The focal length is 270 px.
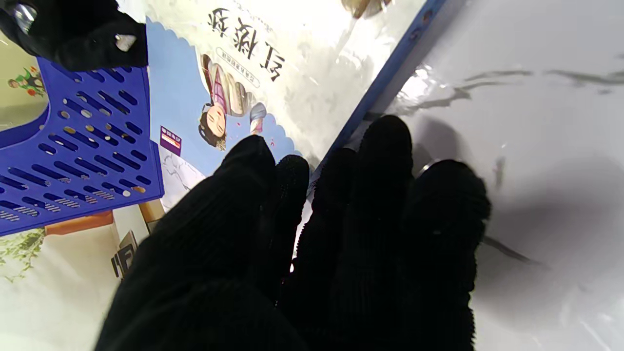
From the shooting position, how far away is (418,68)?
0.294 ft

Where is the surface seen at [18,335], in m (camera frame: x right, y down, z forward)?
(-0.509, 0.271, 0.464)

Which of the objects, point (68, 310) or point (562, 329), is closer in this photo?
point (562, 329)

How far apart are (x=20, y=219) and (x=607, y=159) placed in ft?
1.892

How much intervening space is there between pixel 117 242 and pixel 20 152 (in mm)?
345

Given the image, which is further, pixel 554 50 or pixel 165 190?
pixel 165 190

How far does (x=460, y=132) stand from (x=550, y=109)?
0.071ft

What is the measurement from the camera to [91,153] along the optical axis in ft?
1.285

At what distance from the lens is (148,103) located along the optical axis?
16.10 inches

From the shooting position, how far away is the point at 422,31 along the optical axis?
3.35 inches

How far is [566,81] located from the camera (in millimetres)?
63

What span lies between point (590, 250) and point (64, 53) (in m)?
0.294

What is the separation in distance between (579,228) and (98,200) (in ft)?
1.768

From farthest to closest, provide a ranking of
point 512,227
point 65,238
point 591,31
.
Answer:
point 65,238, point 512,227, point 591,31

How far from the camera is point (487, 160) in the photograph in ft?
0.262

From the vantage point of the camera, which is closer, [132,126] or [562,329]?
[562,329]

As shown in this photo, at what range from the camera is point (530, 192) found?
0.241 ft

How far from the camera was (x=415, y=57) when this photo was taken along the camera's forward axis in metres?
0.089

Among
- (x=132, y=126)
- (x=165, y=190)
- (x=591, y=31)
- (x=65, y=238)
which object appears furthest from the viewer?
(x=65, y=238)

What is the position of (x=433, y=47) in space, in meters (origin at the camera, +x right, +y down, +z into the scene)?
(0.042, -0.044, 0.084)

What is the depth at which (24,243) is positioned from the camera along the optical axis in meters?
0.554

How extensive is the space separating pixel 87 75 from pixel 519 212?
46.9cm

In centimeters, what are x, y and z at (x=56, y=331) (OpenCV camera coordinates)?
(-45.8, 27.5, 48.8)
